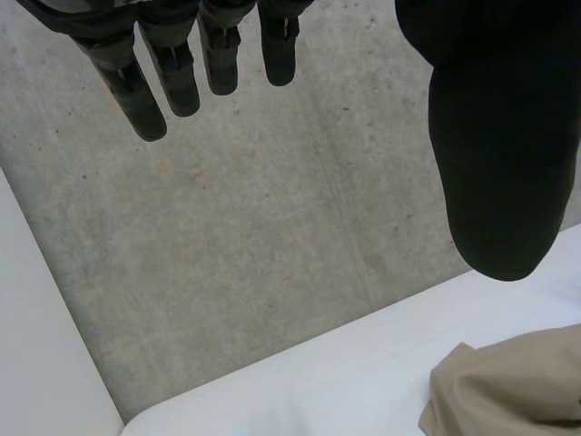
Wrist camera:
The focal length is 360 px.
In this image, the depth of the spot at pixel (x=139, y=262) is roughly 27.3 inches.
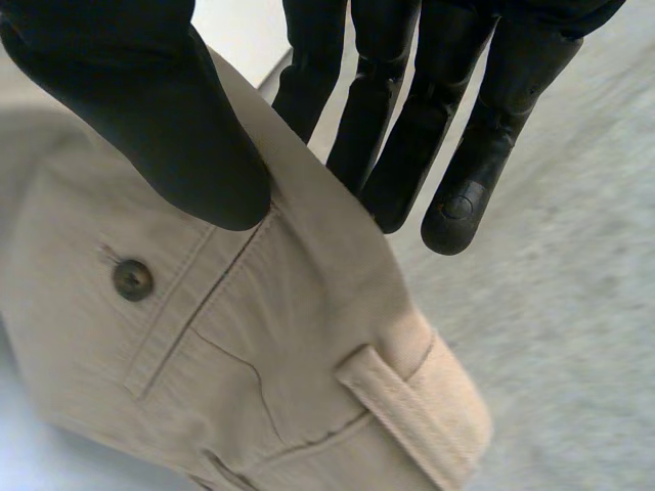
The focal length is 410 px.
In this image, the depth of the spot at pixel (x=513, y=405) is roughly 24.4 inches.
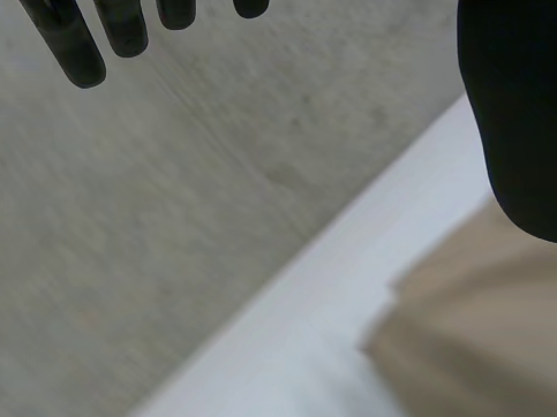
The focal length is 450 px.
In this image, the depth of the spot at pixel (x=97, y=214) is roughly 24.2 inches.
